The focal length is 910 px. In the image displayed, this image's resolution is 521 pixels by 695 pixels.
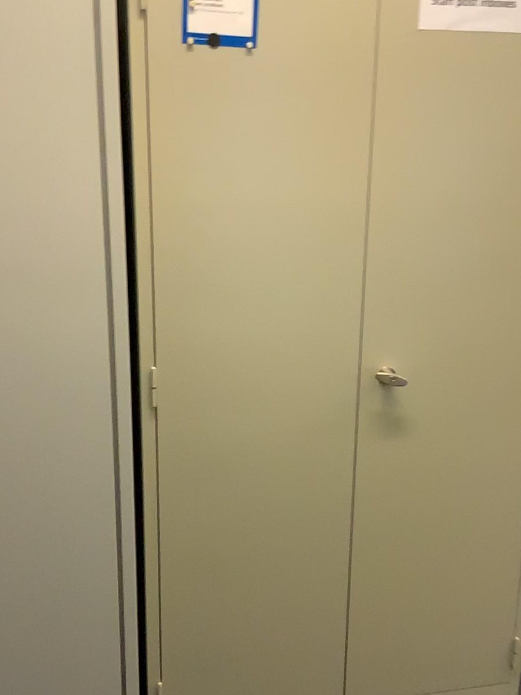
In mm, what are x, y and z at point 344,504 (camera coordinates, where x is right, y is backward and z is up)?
(201, -2141, -374)

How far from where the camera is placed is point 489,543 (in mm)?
2253

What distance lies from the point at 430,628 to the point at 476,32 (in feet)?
4.69

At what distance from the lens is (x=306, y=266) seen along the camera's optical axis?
1960 mm

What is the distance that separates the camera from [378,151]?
1.92 metres

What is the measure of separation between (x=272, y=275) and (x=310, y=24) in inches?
20.0

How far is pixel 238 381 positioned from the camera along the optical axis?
2.00 metres

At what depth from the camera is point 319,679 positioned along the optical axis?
2.27 metres

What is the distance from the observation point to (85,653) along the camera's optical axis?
2087 mm

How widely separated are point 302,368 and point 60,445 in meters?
0.55

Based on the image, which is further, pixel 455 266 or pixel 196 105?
pixel 455 266

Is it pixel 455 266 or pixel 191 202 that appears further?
pixel 455 266

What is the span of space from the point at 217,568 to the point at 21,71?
45.6 inches

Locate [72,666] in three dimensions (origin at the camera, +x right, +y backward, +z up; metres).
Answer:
(-0.43, -2.09, -0.74)

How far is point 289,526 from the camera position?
6.98 feet

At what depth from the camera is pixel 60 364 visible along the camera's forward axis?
74.2 inches

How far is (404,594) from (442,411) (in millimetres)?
489

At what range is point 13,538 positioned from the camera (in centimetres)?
197

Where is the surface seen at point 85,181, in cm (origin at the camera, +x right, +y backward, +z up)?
(-34, -180, 32)

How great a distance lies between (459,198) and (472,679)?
49.9 inches
